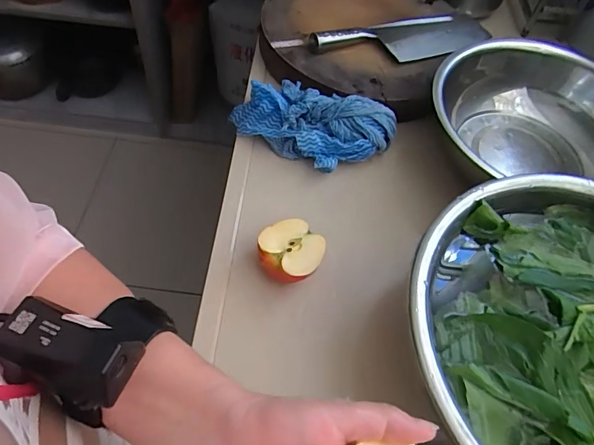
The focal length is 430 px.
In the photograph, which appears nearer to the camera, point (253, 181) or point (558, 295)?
point (558, 295)

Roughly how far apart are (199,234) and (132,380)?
1.58m

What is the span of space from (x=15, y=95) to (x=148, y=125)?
0.48 metres

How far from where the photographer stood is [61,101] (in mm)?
1546

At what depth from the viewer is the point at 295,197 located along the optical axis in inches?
24.81

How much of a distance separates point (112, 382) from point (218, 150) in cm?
156.0

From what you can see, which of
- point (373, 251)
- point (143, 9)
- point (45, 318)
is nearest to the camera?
point (45, 318)

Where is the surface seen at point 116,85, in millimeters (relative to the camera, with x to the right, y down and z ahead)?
(-668, -507, 1557)

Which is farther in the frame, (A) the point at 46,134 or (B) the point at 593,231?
(A) the point at 46,134

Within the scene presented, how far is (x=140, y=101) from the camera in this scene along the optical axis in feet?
5.21

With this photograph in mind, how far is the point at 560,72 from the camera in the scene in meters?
0.67

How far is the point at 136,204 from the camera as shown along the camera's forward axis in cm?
173.8

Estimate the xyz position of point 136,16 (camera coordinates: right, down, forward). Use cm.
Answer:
(-49.7, -63.6, 130.6)

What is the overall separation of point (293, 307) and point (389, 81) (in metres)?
0.39

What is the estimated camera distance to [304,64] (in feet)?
2.28

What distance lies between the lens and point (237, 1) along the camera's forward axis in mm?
1249

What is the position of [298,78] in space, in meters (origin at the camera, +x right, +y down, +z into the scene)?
(0.001, -0.224, 0.677)

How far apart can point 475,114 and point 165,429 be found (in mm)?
675

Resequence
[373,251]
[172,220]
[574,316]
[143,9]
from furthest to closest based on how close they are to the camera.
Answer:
[172,220] > [143,9] > [373,251] > [574,316]

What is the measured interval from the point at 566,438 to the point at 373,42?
59.5 cm

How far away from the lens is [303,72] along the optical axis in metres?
0.69

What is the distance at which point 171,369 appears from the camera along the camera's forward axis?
0.793ft

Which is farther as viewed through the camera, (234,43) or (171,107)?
(171,107)
